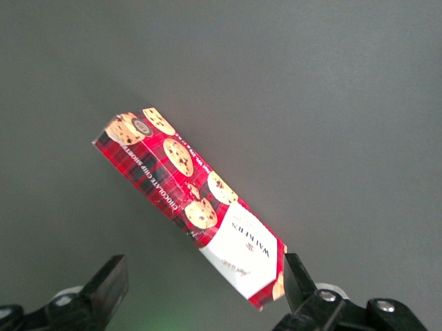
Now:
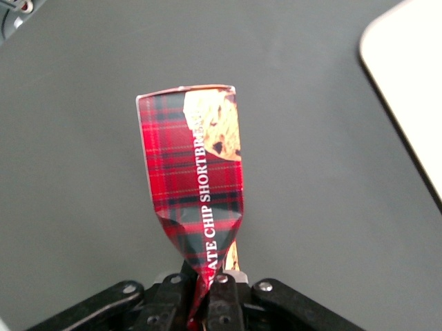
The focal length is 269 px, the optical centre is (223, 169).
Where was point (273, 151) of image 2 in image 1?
[359, 122]
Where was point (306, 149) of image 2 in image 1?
[403, 123]
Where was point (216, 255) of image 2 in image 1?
moved
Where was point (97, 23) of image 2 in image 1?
out of view
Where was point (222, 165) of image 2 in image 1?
moved
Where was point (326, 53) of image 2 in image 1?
out of view
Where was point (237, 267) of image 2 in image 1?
moved
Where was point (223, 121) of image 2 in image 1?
moved
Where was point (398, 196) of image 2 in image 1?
out of view
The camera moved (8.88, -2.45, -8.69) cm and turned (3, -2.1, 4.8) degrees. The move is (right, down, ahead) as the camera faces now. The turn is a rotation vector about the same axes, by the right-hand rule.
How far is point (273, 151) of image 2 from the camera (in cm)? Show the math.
In image 1: (359, 122)
Lens distortion: small
With the camera's turn undone = (359, 122) rotated by (-3, 2.1, -4.8) degrees = (366, 124)
Parallax in x = 366 - 273 = 93 px
Pixels from centre = 366 - 223 = 143 px
Depth = (focal length * move right - pixels from centre * move ahead) / parallax = (269 * 8.88 - 143 * (-8.69)) / 93 = (2388.72 - (-1242.67)) / 93 = 3631.39 / 93 = 39.0 cm
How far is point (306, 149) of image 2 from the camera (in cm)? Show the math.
In image 1: (403, 123)
Lens distortion: small
With the camera's turn undone = (403, 123) rotated by (-3, 2.1, -4.8) degrees = (412, 121)
Parallax in x = 412 - 306 = 106 px
Pixels from centre = 412 - 223 = 189 px
Depth = (focal length * move right - pixels from centre * move ahead) / parallax = (269 * 8.88 - 189 * (-8.69)) / 106 = (2388.72 - (-1642.41)) / 106 = 4031.13 / 106 = 38.0 cm
